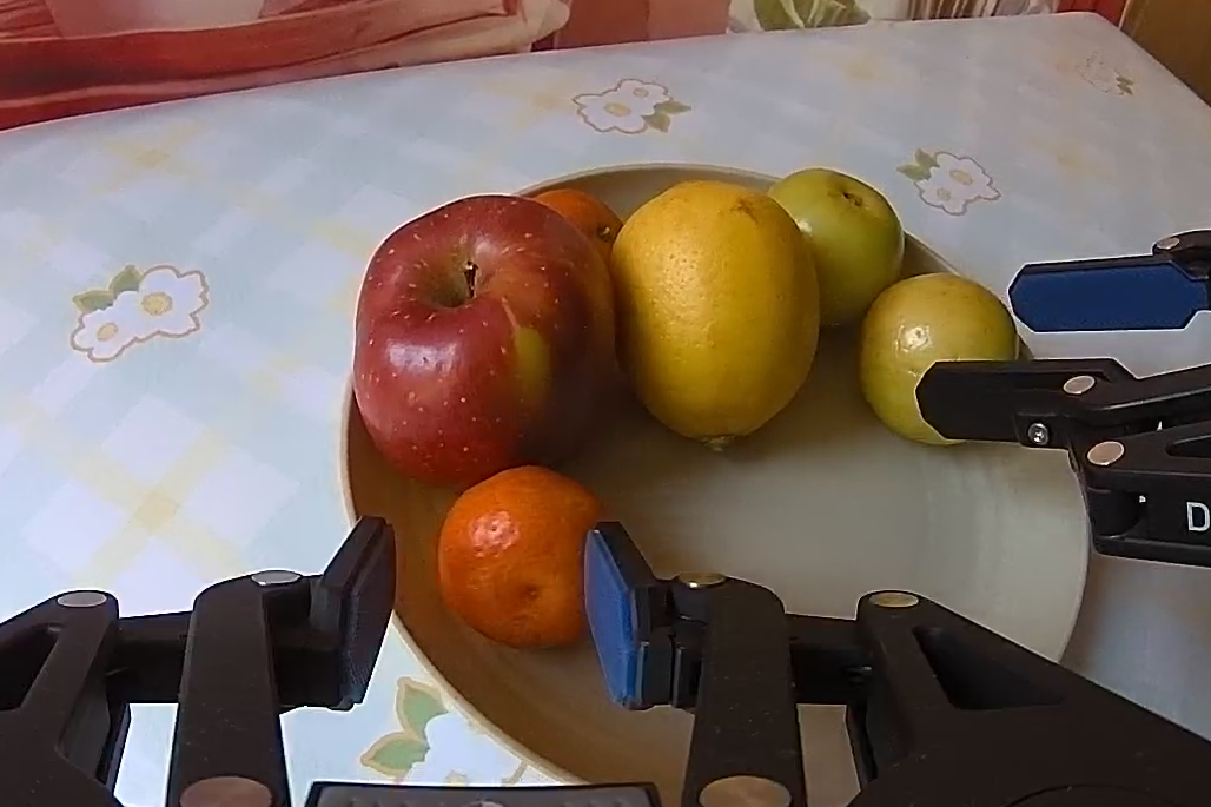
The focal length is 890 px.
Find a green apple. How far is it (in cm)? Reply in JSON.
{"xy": [852, 229], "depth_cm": 22.8}
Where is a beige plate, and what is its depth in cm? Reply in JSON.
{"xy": [826, 510], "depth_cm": 21.8}
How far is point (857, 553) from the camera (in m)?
0.210
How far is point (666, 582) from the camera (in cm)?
11.5
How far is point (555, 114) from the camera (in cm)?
33.8
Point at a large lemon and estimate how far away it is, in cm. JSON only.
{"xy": [714, 271], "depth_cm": 19.8}
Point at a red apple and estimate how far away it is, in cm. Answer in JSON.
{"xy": [485, 303], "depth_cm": 18.4}
